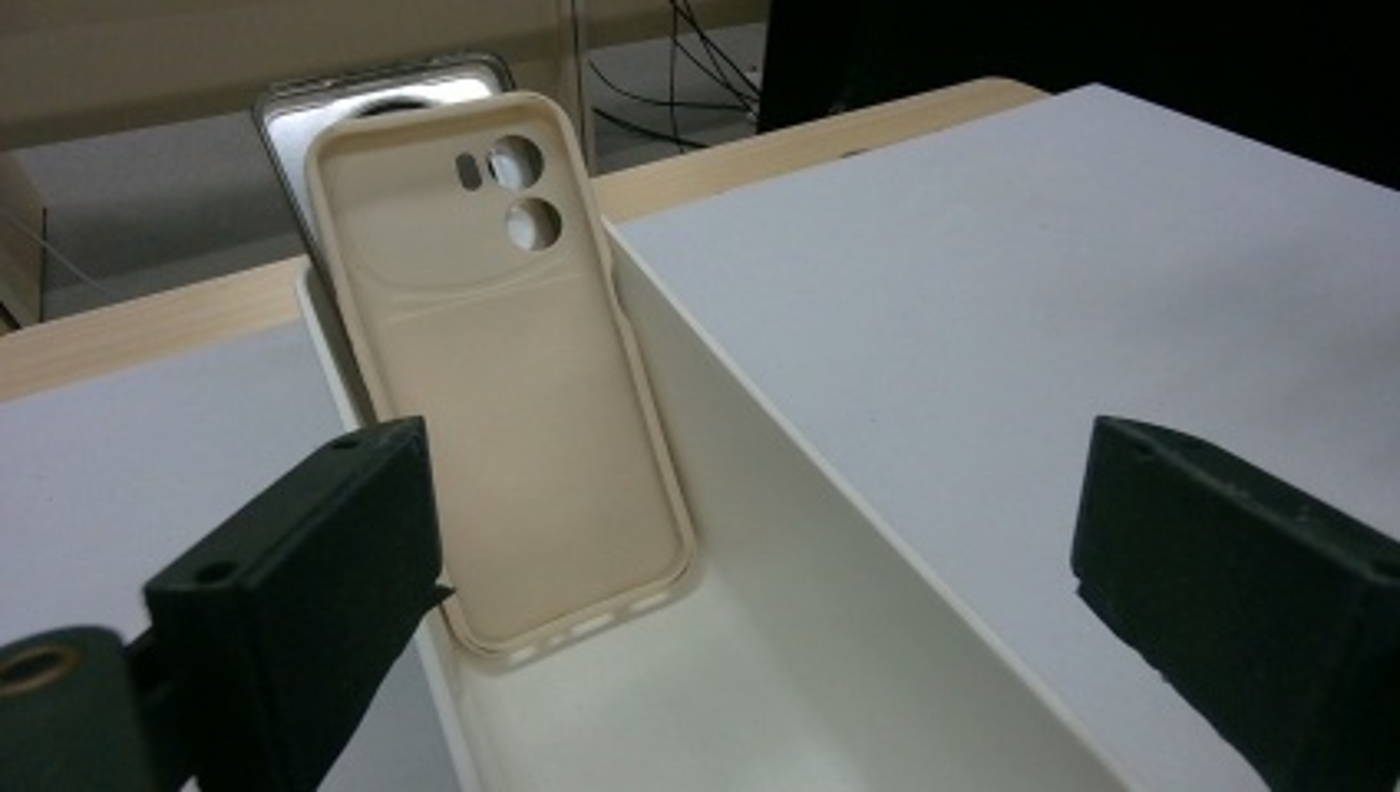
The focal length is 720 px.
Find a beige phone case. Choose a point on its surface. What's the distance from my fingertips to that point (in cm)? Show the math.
Where the fingertips would meet: at (759, 443), depth ≈ 11.4 cm
Beige phone case: at (503, 374), depth ≈ 23.1 cm
Forward = object depth − fingertip depth = 23.1 − 11.4 = 11.7 cm
Right of the fingertips ≈ -7.3 cm
Down from the fingertips ≈ -1.4 cm
Distance = √(forward² + right² + down²) = √(11.7² + (-7.3)² + (-1.4)²) = 13.9 cm
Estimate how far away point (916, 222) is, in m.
0.439
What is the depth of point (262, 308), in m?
0.395
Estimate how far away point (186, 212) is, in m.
1.703
